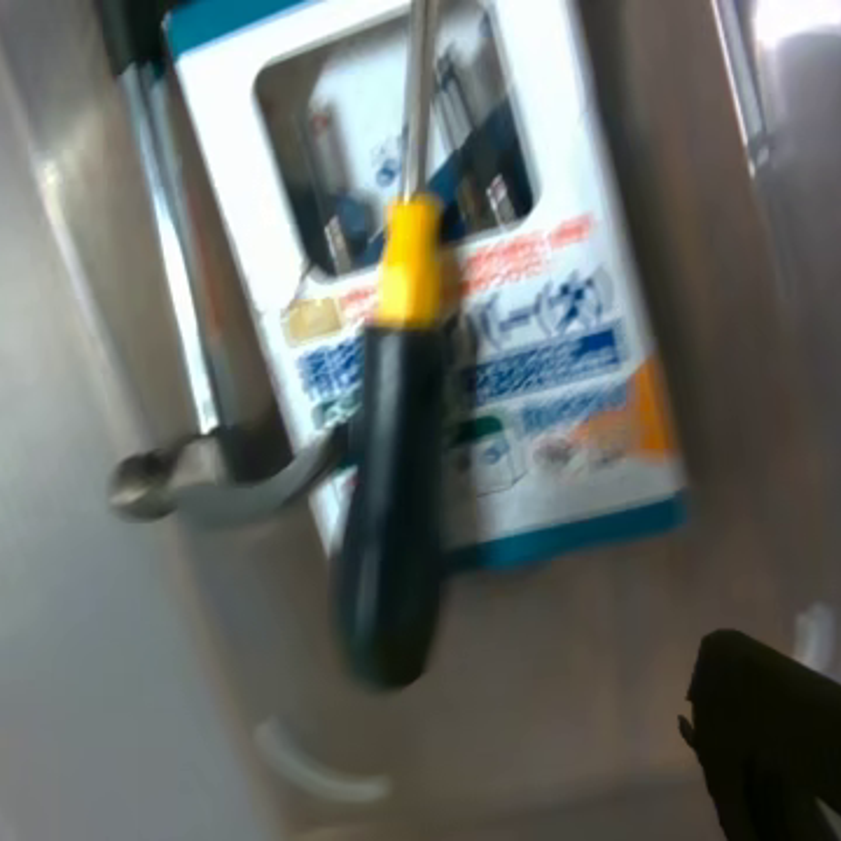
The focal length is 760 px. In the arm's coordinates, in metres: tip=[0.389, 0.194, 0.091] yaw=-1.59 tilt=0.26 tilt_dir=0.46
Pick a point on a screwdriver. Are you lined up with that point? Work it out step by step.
Screwdriver: pixel (386, 573)
Spot straight below the gripper: (356, 534)
Gap right in the image ≈ 0.006 m
Gap up in the image ≈ -0.008 m
Image right, in the arm's axes = (cos(yaw), sin(yaw)) = (cos(-1.59), sin(-1.59)) = (-0.019, -1.000)
Image up, in the arm's axes = (-sin(yaw), cos(yaw)) = (1.000, -0.019)
Move = gap right · image right + gap up · image up = 0.006 · (-0.019, -1.000) + (-0.008) · (1.000, -0.019) = (-0.008, -0.006) m
Target = tip + move = (0.389, 0.194) + (-0.008, -0.006) = (0.381, 0.188) m
Length of the move = √((-0.008)² + (-0.006)²) = 0.010 m
Lined up (within 0.02 m)? 0.010 < 0.02, so yes
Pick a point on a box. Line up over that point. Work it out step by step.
Box: pixel (564, 454)
Spot straight below the gripper: (356, 534)
Gap right in the image ≈ 0.041 m
Gap up in the image ≈ 0.016 m
Image right, in the arm's axes = (cos(yaw), sin(yaw)) = (cos(-1.59), sin(-1.59)) = (-0.019, -1.000)
Image up, in the arm's axes = (-sin(yaw), cos(yaw)) = (1.000, -0.019)
Move = gap right · image right + gap up · image up = 0.041 · (-0.019, -1.000) + 0.016 · (1.000, -0.019) = (0.015, -0.041) m
Target = tip + move = (0.389, 0.194) + (0.015, -0.041) = (0.404, 0.153) m
Length of the move = √(0.015² + (-0.041)²) = 0.044 m
Already lined up (within 0.02 m)? 0.044 ≥ 0.02, so no
